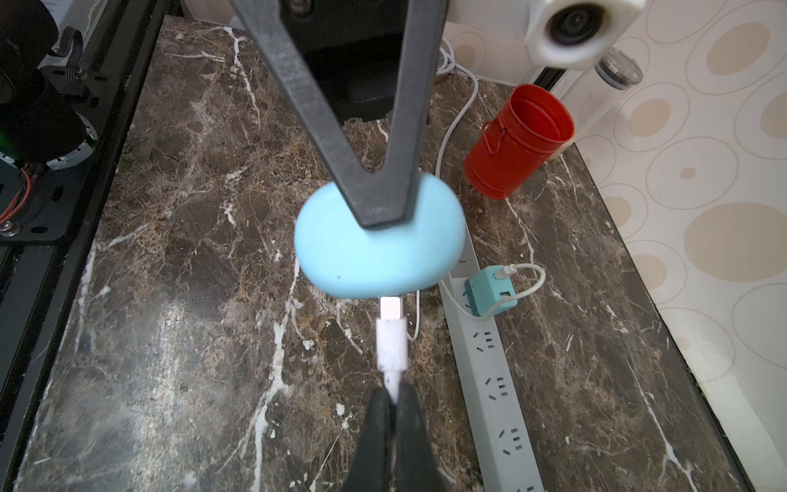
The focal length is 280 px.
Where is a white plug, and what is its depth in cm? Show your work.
Position in the image: (392, 323)
Opposite edges: (376, 351), (407, 349)
Span in the image = √((407 − 376)² + (351 − 349)²) = 31 px
Actual span ≈ 1.1 cm
Distance = focal length × actual span ÷ span in the image = 280 × 1.1 ÷ 31 = 9.9 cm
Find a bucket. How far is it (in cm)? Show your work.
Position in the image: (506, 134)
Opposite edges: (494, 119), (538, 167)
Span in the image = √((538 − 494)² + (167 − 119)²) = 65 px
Actual span ≈ 8.3 cm
Distance = focal length × actual span ÷ span in the image = 280 × 8.3 ÷ 65 = 35.8 cm
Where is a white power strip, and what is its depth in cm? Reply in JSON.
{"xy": [506, 460], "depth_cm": 24.8}
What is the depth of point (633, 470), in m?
0.310
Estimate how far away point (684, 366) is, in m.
0.401
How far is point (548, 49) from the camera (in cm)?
11.6
